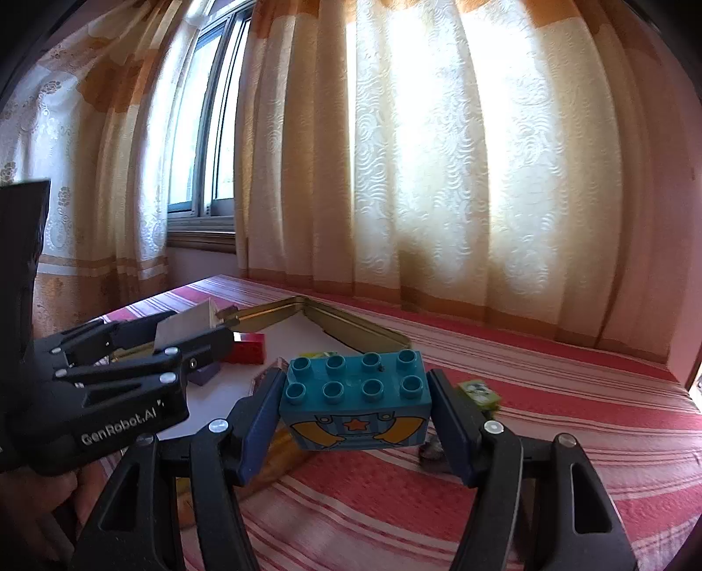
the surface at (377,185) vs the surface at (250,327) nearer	The surface at (250,327).
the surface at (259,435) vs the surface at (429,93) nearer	The surface at (259,435).
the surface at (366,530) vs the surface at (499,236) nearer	The surface at (366,530).
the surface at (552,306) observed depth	39 centimetres.
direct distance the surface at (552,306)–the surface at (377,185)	38 centimetres.
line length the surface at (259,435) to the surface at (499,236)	47 centimetres.
